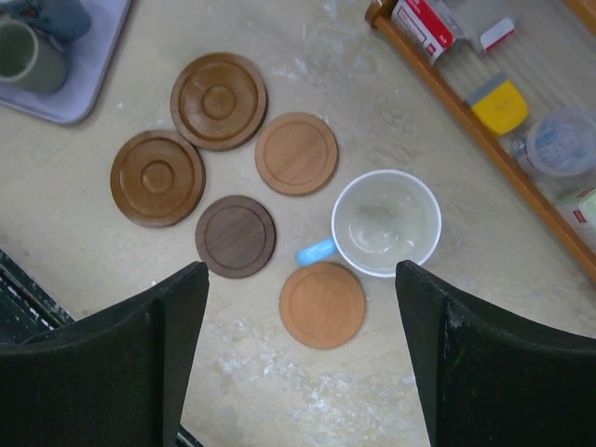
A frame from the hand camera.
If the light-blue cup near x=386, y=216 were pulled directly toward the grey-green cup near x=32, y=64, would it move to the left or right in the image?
Left.
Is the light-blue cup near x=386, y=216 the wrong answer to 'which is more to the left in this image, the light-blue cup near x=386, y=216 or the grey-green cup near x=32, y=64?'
Yes.
